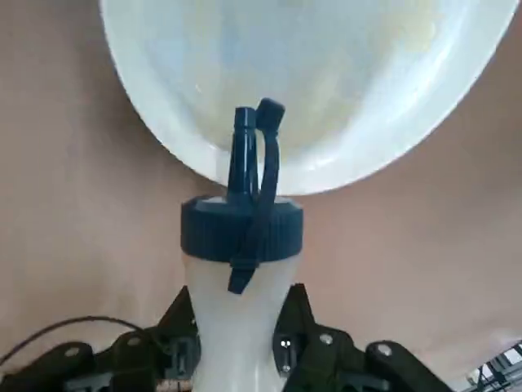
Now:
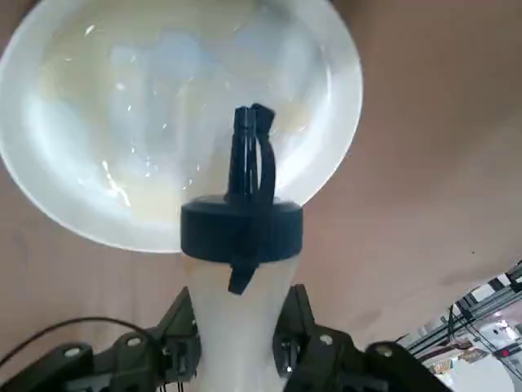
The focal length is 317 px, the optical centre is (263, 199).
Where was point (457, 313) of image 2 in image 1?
[488, 374]
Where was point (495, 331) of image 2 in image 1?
out of view
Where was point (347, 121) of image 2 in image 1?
[490, 29]
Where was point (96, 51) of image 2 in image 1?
out of view
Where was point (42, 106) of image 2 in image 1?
out of view
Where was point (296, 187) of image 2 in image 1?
[401, 127]
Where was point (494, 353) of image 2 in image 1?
out of view
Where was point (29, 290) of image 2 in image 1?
[63, 229]
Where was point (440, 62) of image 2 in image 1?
out of view
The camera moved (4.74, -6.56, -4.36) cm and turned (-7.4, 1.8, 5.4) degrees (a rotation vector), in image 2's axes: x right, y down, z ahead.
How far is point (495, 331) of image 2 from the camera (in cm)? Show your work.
Match in image 1: out of view, so can't triangulate
Depth ≈ 140.0 cm
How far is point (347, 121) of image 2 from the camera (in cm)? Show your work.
Match in image 1: (490, 29)
Lens distortion: small
Corrected for the turn = (490, 29) rotated by (7.4, -1.8, -5.4) degrees = (474, -46)
Shift in y = -46 - 121 = -167 px
Pixels from centre = -46 - 199 = -245 px
Depth = (focal length × move down - pixels from centre × move ahead) / shift = (317 × (-6.56) - (-245) × (-4.36)) / (-167) = (-2079.52 - 1068.2) / (-167) = -3147.72 / (-167) = 18.8 cm
